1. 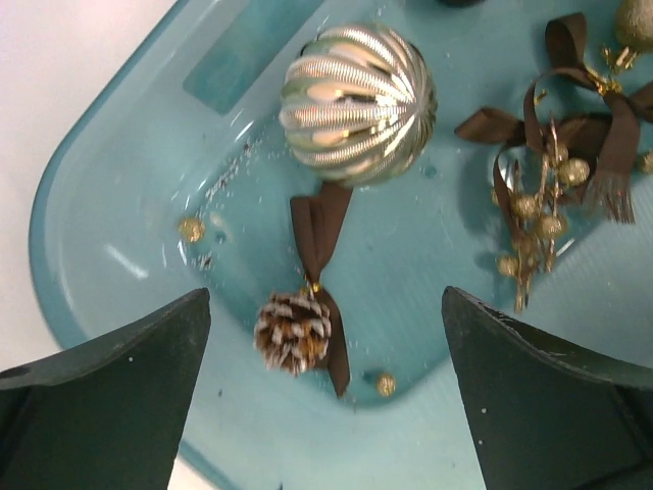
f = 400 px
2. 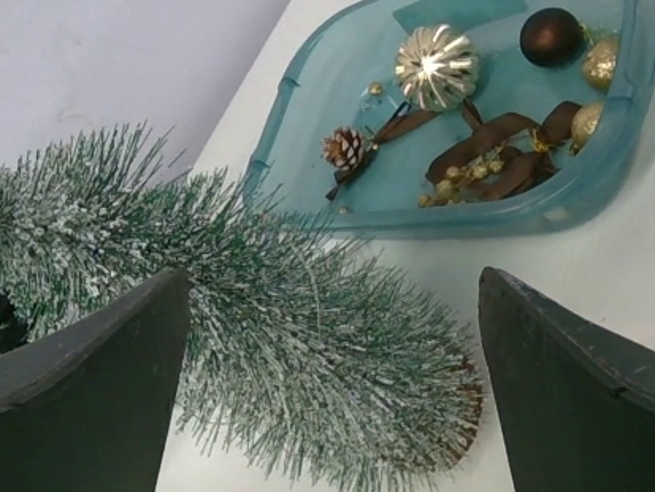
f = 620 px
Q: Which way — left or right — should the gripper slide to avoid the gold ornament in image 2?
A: left
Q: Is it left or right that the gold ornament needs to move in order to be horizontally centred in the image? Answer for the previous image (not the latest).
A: right
